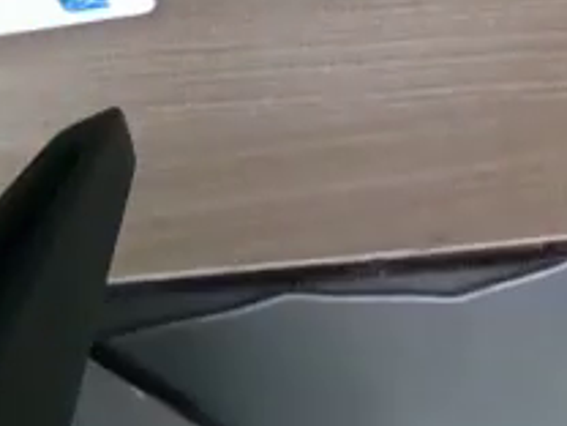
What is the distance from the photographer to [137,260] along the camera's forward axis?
360 mm

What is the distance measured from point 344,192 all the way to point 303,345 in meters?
0.720

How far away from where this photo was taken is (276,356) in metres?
1.060

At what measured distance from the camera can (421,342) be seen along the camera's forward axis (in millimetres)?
1057

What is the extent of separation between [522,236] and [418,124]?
0.204ft

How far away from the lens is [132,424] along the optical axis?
0.893m

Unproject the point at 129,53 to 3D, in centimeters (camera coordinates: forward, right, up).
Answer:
(37.0, -6.1, 6.5)

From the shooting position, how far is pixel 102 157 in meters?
0.118

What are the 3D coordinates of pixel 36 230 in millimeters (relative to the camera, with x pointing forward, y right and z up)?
(103, -27, -2)

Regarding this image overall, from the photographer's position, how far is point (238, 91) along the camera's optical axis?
1.200ft

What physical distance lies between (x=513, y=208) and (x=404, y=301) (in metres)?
0.718

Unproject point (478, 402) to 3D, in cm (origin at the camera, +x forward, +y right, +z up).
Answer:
(104.7, 23.2, -22.4)

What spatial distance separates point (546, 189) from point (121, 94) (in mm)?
176

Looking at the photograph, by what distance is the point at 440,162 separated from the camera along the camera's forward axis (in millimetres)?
359

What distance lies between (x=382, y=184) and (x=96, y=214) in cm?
25.2

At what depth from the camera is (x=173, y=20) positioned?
37.1 centimetres

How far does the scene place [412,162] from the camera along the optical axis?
1.180 ft
